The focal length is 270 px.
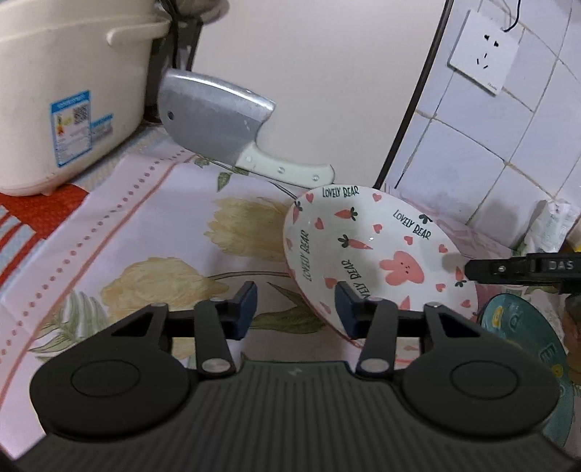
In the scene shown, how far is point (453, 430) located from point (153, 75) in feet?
1.353

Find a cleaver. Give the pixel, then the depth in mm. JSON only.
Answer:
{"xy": [225, 123], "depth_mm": 300}

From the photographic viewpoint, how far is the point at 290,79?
0.277 m

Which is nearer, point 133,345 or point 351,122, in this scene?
point 133,345

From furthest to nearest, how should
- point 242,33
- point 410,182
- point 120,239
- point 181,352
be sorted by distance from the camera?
point 410,182, point 242,33, point 120,239, point 181,352

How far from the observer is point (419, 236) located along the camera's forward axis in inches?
11.21

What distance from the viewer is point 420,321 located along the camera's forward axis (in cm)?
8.8

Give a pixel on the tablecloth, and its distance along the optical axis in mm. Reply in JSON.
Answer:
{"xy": [145, 225], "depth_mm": 212}

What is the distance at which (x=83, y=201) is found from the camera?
0.207 meters

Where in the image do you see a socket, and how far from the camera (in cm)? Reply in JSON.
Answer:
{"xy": [483, 51], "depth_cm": 22.7}

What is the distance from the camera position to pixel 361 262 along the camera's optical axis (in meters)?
0.245

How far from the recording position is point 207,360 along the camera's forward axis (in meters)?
0.063

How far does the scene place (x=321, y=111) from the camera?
0.290m

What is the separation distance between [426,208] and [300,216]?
0.237 m

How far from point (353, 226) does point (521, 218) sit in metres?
0.356

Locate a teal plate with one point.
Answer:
(527,349)

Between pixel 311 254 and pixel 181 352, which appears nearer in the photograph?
pixel 181 352

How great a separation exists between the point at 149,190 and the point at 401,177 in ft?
1.088

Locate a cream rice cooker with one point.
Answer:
(62, 94)

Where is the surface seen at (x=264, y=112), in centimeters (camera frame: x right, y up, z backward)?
(-3.3, 13.0, -29.5)

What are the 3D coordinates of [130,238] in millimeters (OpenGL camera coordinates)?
(-136, -11, -199)

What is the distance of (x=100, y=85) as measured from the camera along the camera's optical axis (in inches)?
7.36
